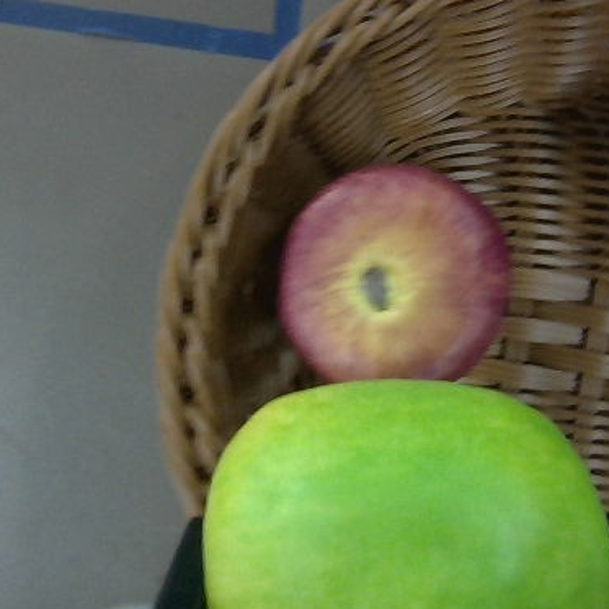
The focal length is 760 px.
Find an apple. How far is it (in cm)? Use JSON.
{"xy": [395, 523], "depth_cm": 12.5}
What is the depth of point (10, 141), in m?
0.28
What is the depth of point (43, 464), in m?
0.29
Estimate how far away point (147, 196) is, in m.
0.28
